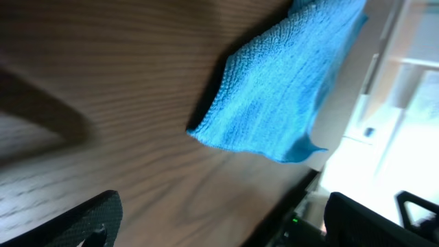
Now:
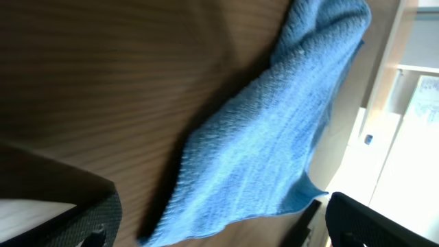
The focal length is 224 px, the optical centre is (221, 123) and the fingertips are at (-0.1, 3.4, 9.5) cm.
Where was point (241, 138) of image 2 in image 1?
[263, 66]
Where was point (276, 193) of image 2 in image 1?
[282, 142]
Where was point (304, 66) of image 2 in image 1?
[315, 17]
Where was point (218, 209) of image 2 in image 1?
[240, 129]
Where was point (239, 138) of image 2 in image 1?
[262, 65]
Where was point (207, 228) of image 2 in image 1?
[231, 143]
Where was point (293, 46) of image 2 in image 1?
[307, 2]
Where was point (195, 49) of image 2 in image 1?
out of view
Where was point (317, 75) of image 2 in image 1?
[325, 32]
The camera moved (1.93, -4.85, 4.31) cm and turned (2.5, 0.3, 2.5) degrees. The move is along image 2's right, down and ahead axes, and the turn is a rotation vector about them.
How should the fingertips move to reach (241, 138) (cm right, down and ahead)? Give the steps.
Same point in image 1: (263, 66)
Lens distortion: small
Without the rotation = (263, 66) rotated by (-2.5, -0.3, -2.5) degrees = (259, 75)
Shift in y = 75 - 138 = -63 px
Pixels from centre = 75 - 123 = -48 px
Depth = (focal length * move down - pixels from centre * move ahead) / shift = (224 * (-4.85) - (-48) * 4.31) / (-63) = (-1086.4 - (-206.88)) / (-63) = -879.52 / (-63) = 14.0 cm
Right of the camera = (x - centre x) * depth / focal length = (241 - 221) * 14.0 / 224 = 1.2 cm
Down from the camera = (y - centre y) * depth / focal length = (138 - 123) * 14.0 / 224 = 0.9 cm
Offset = (right, down, depth) - fingertips = (1.2, 0.9, 14.0) - (-0.1, 3.4, 9.5) = (1.3, -2.5, 4.5) cm
Between the fingers? no
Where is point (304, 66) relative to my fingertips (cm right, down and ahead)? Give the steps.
Same point in image 1: (315, 17)
Lens distortion: small
Without the rotation = (315, 17) rotated by (-2.5, -0.3, -2.5) degrees = (307, 25)
Shift in y = 25 - 66 = -41 px
Pixels from centre = 25 - 123 = -98 px
Depth = (focal length * move down - pixels from centre * move ahead) / shift = (224 * (-4.85) - (-98) * 4.31) / (-41) = (-1086.4 - (-422.38)) / (-41) = -664.02 / (-41) = 16.2 cm
Right of the camera = (x - centre x) * depth / focal length = (304 - 221) * 16.2 / 224 = 6.0 cm
Down from the camera = (y - centre y) * depth / focal length = (66 - 123) * 16.2 / 224 = -4.1 cm
Offset = (right, down, depth) - fingertips = (6.0, -4.1, 16.2) - (-0.1, 3.4, 9.5) = (6.1, -7.5, 6.7) cm
Between the fingers? no
